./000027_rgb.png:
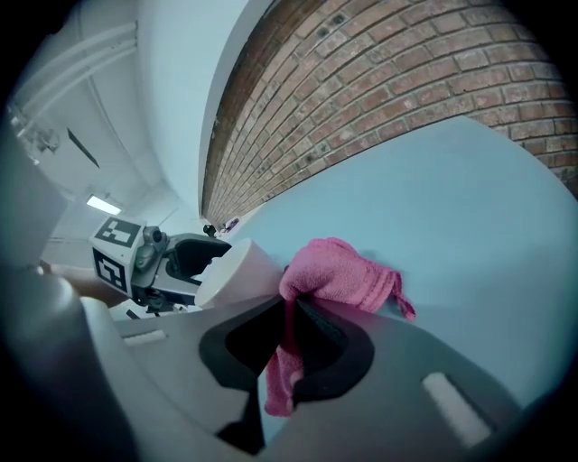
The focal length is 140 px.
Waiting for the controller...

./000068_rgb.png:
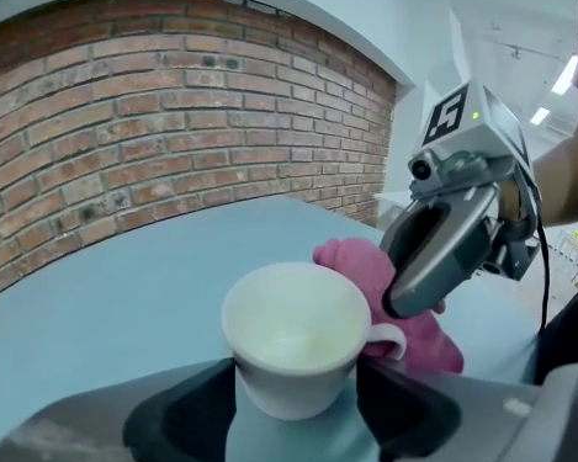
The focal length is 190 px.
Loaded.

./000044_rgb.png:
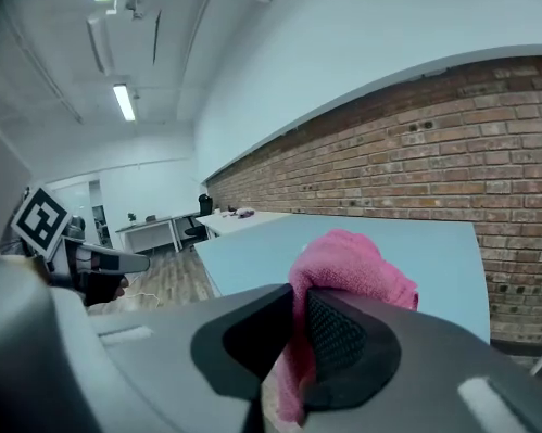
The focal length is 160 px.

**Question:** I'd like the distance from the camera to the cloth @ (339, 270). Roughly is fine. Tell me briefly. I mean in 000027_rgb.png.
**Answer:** About 0.10 meters.

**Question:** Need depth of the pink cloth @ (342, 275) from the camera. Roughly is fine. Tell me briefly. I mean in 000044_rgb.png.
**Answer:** 0.10 meters.

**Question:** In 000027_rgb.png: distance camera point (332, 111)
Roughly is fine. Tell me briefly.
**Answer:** Roughly 0.38 meters from the viewpoint.

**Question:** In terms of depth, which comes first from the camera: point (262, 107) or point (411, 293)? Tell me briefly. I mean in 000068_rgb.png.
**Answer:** Point (411, 293) is the nearer one.

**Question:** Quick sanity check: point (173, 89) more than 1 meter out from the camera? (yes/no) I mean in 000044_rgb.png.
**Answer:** Yes.

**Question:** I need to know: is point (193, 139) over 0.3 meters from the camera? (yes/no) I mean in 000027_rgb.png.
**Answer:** Yes.

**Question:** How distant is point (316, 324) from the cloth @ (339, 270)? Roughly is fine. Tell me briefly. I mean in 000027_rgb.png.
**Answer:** It's about 0.04 meters.

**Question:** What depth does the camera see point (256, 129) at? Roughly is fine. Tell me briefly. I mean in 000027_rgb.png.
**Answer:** It's 0.59 meters away.

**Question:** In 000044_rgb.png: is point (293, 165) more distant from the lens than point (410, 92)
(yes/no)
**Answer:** Yes.

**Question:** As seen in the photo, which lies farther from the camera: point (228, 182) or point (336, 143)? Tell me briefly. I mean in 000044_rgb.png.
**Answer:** Farther: point (228, 182)

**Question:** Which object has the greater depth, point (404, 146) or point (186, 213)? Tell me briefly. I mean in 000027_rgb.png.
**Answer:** The farther one is point (186, 213).

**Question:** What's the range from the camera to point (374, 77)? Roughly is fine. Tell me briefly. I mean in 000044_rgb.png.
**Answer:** Estimated at 0.43 meters.

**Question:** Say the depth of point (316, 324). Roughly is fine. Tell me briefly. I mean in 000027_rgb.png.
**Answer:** The camera is 0.08 meters from point (316, 324).

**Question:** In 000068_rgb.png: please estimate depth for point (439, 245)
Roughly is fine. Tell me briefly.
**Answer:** It's about 0.08 meters away.

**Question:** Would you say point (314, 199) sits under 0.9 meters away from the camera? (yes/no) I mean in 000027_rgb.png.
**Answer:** Yes.

